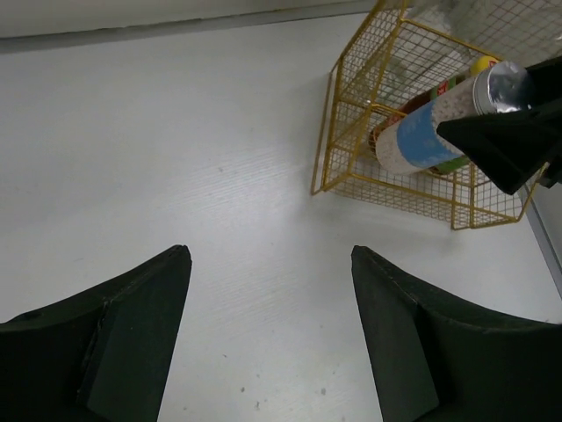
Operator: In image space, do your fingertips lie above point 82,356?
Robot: yes
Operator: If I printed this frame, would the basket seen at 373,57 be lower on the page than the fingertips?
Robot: no
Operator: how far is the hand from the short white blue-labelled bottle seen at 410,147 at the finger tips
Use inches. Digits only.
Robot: 9.7
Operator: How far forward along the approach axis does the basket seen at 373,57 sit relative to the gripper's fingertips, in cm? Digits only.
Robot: 31.4
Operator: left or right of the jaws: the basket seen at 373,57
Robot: right
